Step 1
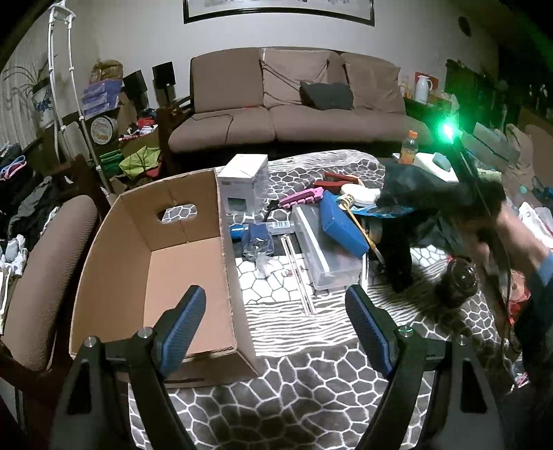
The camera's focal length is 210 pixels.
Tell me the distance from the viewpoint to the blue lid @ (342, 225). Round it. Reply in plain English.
Its depth is about 31 cm.
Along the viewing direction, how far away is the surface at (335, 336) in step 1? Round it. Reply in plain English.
The depth is 28 cm.
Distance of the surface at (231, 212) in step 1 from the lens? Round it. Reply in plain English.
Roughly 47 cm.
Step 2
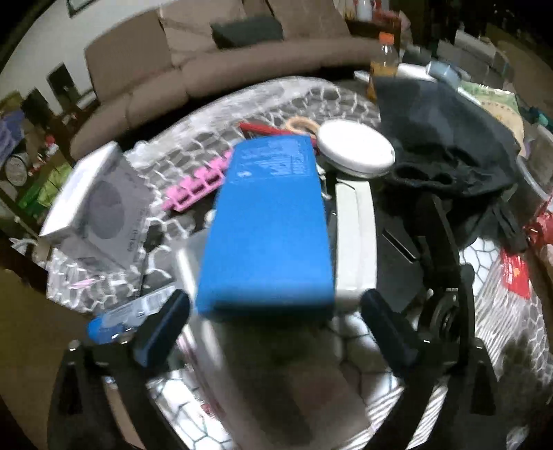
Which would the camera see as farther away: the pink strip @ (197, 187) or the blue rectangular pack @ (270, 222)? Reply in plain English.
The more distant is the pink strip.
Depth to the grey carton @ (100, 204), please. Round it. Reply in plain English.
Around 16 cm.
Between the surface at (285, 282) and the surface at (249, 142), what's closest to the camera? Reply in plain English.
The surface at (285, 282) is the nearer one.
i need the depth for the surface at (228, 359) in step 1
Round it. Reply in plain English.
The camera is 14 cm from the surface at (228, 359) in step 1.
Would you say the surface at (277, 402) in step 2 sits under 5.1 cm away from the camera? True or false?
false
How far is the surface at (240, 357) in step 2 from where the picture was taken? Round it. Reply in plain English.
Roughly 11 cm.
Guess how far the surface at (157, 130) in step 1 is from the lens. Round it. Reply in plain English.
111 cm from the camera.
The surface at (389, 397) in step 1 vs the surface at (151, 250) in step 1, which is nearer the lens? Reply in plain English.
It looks like the surface at (389, 397) in step 1 is nearer.
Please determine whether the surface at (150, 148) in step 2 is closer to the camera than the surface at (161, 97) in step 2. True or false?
true
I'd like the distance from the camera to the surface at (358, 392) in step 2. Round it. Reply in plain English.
The camera is 12 cm from the surface at (358, 392) in step 2.
